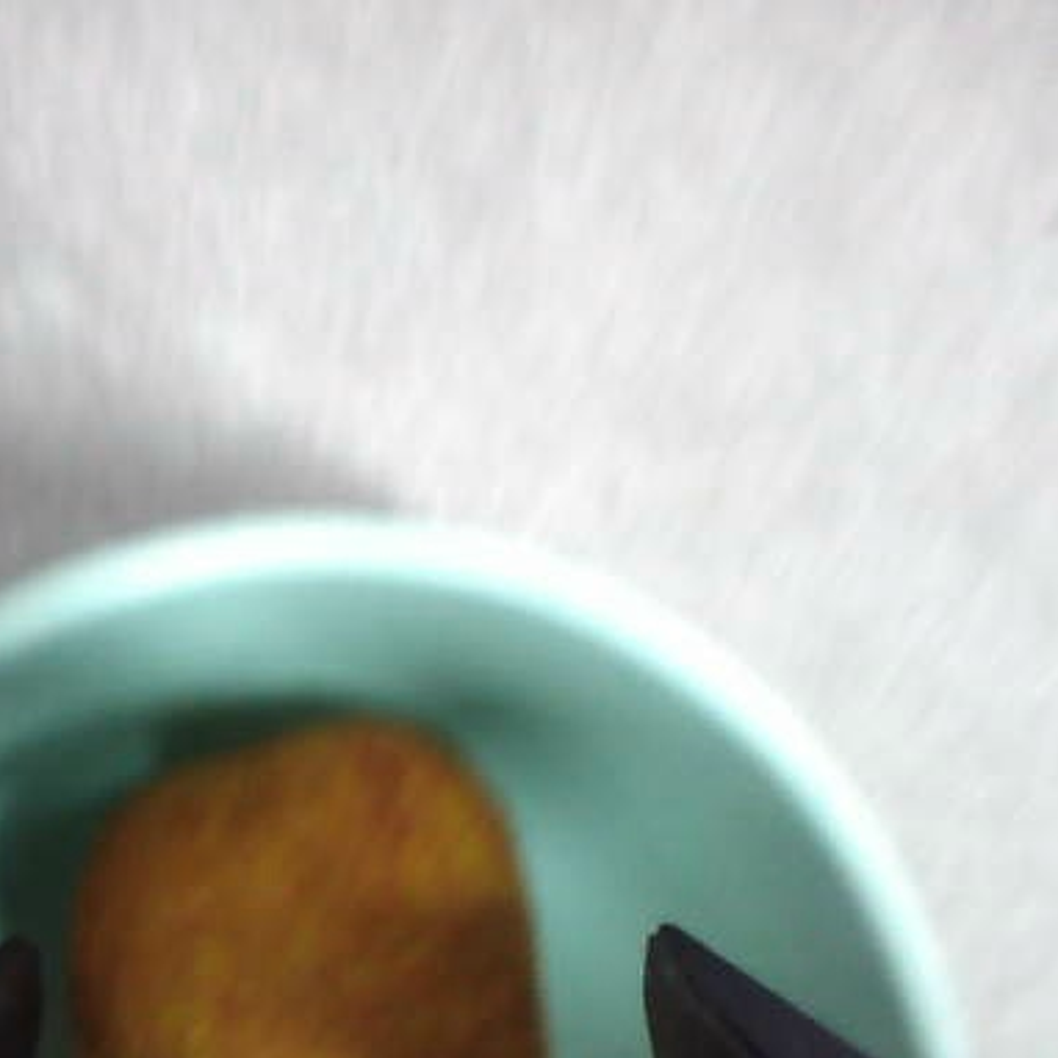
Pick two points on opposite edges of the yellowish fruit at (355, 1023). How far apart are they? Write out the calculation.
Real span: about 4.9 cm
Edges: (70, 1023), (544, 1023)
Apparent span = 544 - 70 = 474 px
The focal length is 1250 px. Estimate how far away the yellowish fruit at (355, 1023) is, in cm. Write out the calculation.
Distance = focal length * real span / apparent span = 1250 * 4.9 / 474 = 12.9 cm
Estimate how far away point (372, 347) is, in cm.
17.7
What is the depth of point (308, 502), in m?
0.17
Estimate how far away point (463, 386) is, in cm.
17.8
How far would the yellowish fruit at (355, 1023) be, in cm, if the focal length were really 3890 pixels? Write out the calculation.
Distance = focal length * real span / apparent span = 3890 * 4.9 / 474 = 40.2 cm
